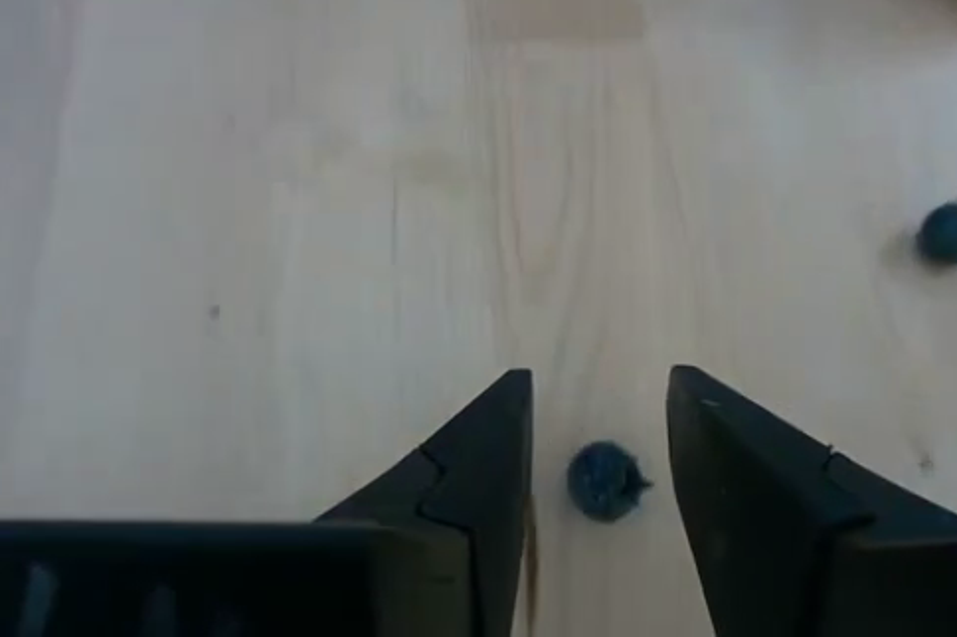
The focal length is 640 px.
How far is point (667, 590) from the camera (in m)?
0.124
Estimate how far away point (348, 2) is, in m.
0.163
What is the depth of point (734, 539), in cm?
7.6
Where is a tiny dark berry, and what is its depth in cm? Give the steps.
Pixel: (604, 479)
Endpoints: (576, 454), (632, 509)
Size in the image = √((632 − 576)² + (509 − 454)²) = 78 px
Physical size ≈ 1.5 cm
Depth = focal length × physical size ÷ size in the image = 640 × 1.5 ÷ 78 = 12.3 cm
